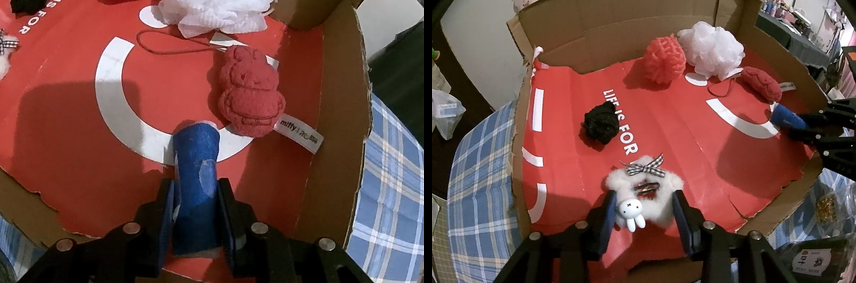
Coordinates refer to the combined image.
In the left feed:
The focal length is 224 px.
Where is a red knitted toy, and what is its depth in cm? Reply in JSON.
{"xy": [249, 93], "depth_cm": 13.8}
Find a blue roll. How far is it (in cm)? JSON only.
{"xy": [197, 164], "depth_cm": 11.7}
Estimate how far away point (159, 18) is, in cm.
18.4
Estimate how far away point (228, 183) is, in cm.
11.4
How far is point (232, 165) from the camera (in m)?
0.148
